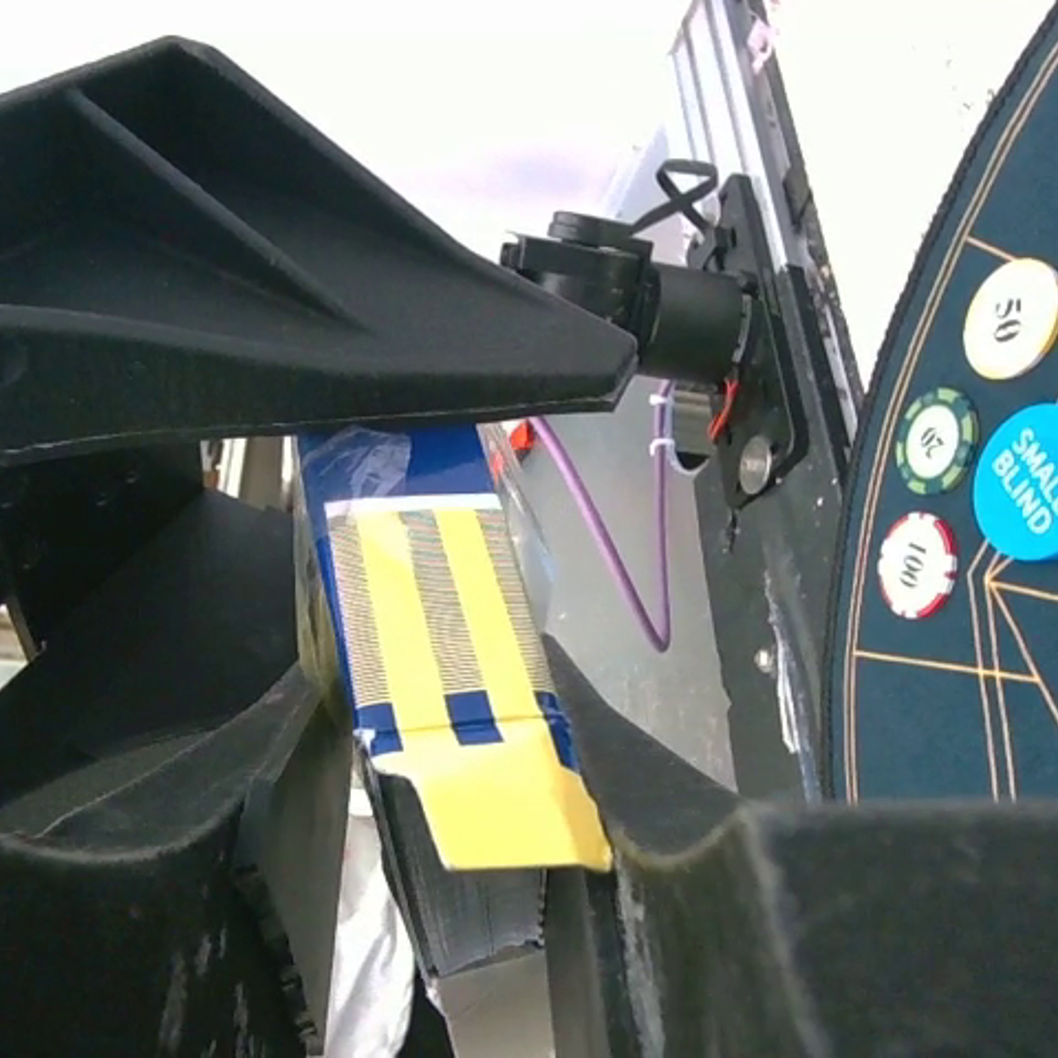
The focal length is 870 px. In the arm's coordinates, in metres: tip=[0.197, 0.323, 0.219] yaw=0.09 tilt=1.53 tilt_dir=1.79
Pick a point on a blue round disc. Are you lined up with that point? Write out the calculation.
Blue round disc: pixel (1045, 472)
Going straight down, the gripper lands at: (449, 648)
Gap right in the image ≈ -0.031 m, ignoring height (the point only appears right of the landing spot because of the viewpoint)
Gap up in the image ≈ 0.097 m
Image right, in the arm's axes = (cos(yaw), sin(yaw)) = (cos(0.09), sin(0.09)) = (0.996, 0.090)
Image up, in the arm's axes = (-sin(yaw), cos(yaw)) = (-0.090, 0.996)
Move = gap right × image right + gap up × image up = -0.031 × (0.996, 0.090) + 0.097 × (-0.090, 0.996) = (-0.040, 0.094) m
New position = tip + move = (0.197, 0.323) + (-0.040, 0.094) = (0.157, 0.417) m
Length of the move = √((-0.040)² + 0.094²) = 0.102 m
Lined up (within 0.02 m)? 0.102 ≥ 0.02, so no
